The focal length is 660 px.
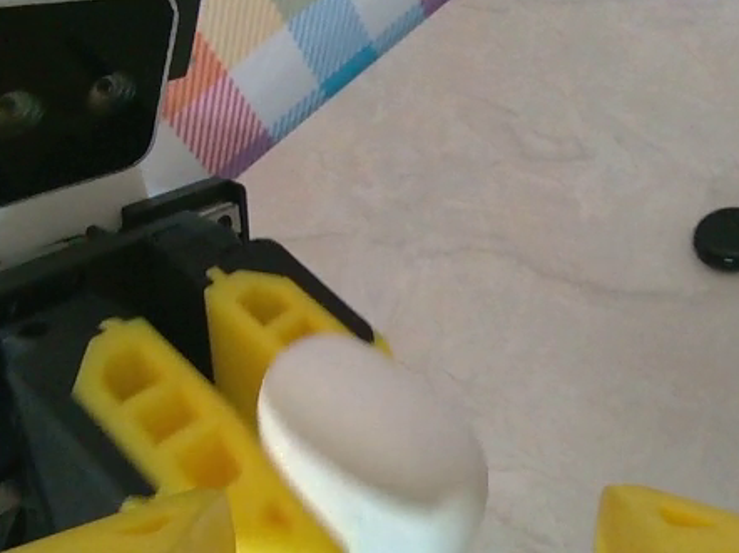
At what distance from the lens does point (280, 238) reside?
645 millimetres

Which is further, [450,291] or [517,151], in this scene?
[517,151]

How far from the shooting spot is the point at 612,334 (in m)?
0.441

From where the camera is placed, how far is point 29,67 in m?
0.106

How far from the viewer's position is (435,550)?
10.1 cm

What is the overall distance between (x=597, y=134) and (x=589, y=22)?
168 millimetres

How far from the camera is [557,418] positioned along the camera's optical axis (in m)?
0.423

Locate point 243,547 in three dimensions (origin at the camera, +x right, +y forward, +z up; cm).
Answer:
(-2.0, 10.8, -4.4)

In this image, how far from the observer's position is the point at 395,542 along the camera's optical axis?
103 mm

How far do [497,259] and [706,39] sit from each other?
11.34 inches

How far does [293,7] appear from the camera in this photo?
0.746 meters

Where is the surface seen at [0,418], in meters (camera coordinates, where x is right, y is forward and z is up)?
(-0.077, 0.141, -0.030)

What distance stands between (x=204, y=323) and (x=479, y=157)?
19.15 inches

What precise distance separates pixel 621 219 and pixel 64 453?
45.7 centimetres

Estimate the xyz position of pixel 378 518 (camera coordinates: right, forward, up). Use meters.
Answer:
(0.002, 0.102, -0.038)

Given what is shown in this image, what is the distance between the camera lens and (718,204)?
46.7 centimetres

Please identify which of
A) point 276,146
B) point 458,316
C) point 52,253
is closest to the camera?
point 52,253

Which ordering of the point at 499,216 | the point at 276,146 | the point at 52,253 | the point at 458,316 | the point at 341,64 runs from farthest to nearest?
1. the point at 341,64
2. the point at 276,146
3. the point at 499,216
4. the point at 458,316
5. the point at 52,253

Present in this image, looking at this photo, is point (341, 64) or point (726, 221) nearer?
point (726, 221)

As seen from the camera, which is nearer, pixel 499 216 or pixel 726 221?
pixel 726 221

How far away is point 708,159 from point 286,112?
0.490m

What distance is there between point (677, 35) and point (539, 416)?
1.291ft

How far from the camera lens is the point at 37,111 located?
0.112 metres
